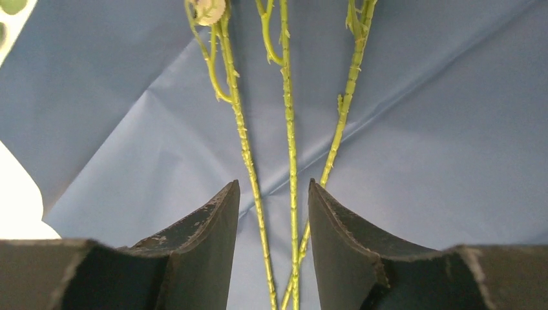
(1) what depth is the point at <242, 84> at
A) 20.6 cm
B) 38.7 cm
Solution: A)
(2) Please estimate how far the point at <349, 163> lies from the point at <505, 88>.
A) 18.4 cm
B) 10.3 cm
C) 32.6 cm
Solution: B)
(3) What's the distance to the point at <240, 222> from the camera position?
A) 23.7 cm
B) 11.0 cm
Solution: A)
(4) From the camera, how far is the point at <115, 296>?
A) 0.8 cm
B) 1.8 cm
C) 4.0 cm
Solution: C)
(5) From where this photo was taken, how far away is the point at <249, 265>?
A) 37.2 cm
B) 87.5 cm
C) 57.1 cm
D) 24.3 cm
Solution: D)
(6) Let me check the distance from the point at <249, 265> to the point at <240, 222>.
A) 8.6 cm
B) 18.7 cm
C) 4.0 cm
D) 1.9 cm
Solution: C)
